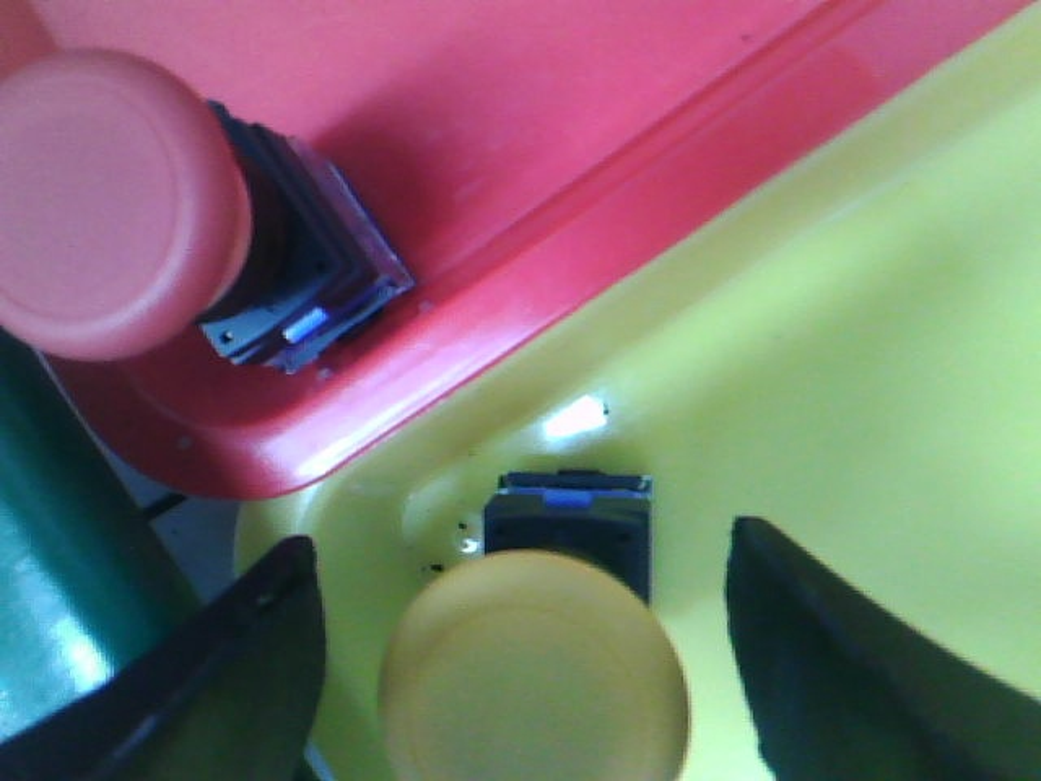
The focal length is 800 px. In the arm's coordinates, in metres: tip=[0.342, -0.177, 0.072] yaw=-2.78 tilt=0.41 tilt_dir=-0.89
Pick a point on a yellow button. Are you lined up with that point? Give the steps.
Yellow button: at (535, 671)
Going straight down, the gripper lands at: (536, 591)
Offset right in the picture ≈ 0.003 m
Offset up in the picture ≈ -0.004 m
Picture right, in the arm's axes = (cos(yaw), sin(yaw)) = (cos(-2.78), sin(-2.78)) = (-0.935, -0.354)
Picture up, in the arm's axes = (-sin(yaw), cos(yaw)) = (0.354, -0.935)
Move = offset right × picture right + offset up × picture up = 0.003 × (-0.935, -0.354) + (-0.004) × (0.354, -0.935) = (-0.004, 0.003) m
Goal = tip + move = (0.342, -0.177) + (-0.004, 0.003) = (0.338, -0.174) m
Length of the move = √((-0.004)² + 0.003²) = 0.005 m
Lined up (within 0.02 m)? 0.005 < 0.02, so yes
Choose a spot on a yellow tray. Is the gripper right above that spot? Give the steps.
Yellow tray: at (846, 360)
Going straight down, the gripper lands at: (536, 591)
Offset right in the picture ≈ 0.058 m
Offset up in the picture ≈ 0.034 m
Picture right, in the arm's axes = (cos(yaw), sin(yaw)) = (cos(-2.78), sin(-2.78)) = (-0.935, -0.354)
Picture up, in the arm's axes = (-sin(yaw), cos(yaw)) = (0.354, -0.935)
Move = offset right × picture right + offset up × picture up = 0.058 × (-0.935, -0.354) + 0.034 × (0.354, -0.935) = (-0.042, -0.052) m
Goal = tip + move = (0.342, -0.177) + (-0.042, -0.052) = (0.300, -0.229) m
Length of the move = √((-0.042)² + (-0.052)²) = 0.067 m
Lined up (within 0.02 m)? 0.067 ≥ 0.02, so no
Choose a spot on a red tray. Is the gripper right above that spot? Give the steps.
Red tray: at (537, 147)
Going straight down, the gripper lands at: (536, 591)
Offset right in the picture ≈ -0.004 m
Offset up in the picture ≈ 0.081 m
Picture right, in the arm's axes = (cos(yaw), sin(yaw)) = (cos(-2.78), sin(-2.78)) = (-0.935, -0.354)
Picture up, in the arm's axes = (-sin(yaw), cos(yaw)) = (0.354, -0.935)
Move = offset right × picture right + offset up × picture up = -0.004 × (-0.935, -0.354) + 0.081 × (0.354, -0.935) = (0.032, -0.074) m
Goal = tip + move = (0.342, -0.177) + (0.032, -0.074) = (0.374, -0.251) m
Length of the move = √(0.032² + (-0.074)²) = 0.081 m
Lined up (within 0.02 m)? 0.081 ≥ 0.02, so no
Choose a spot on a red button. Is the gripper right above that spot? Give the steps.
Red button: at (114, 202)
Going straight down, the gripper lands at: (536, 591)
Offset right in the picture ≈ -0.046 m
Offset up in the picture ≈ 0.053 m
Picture right, in the arm's axes = (cos(yaw), sin(yaw)) = (cos(-2.78), sin(-2.78)) = (-0.935, -0.354)
Picture up, in the arm's axes = (-sin(yaw), cos(yaw)) = (0.354, -0.935)
Move = offset right × picture right + offset up × picture up = -0.046 × (-0.935, -0.354) + 0.053 × (0.354, -0.935) = (0.062, -0.033) m
Goal = tip + move = (0.342, -0.177) + (0.062, -0.033) = (0.404, -0.210) m
Length of the move = √(0.062² + (-0.033)²) = 0.070 m
Lined up (within 0.02 m)? 0.070 ≥ 0.02, so no
